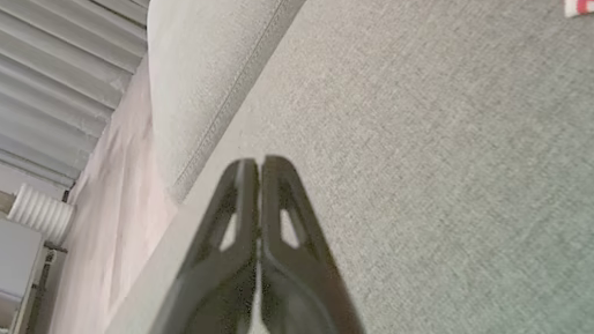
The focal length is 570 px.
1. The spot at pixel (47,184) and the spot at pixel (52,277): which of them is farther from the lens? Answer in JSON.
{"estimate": "spot at pixel (47,184)"}
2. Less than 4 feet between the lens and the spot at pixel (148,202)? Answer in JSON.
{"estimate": false}
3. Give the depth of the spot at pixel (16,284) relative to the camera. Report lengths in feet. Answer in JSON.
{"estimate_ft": 9.1}
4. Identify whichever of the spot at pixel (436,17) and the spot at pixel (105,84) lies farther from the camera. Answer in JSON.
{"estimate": "spot at pixel (105,84)"}
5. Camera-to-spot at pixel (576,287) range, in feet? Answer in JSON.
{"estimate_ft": 0.5}
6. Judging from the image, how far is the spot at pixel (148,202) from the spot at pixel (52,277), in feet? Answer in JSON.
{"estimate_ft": 4.7}
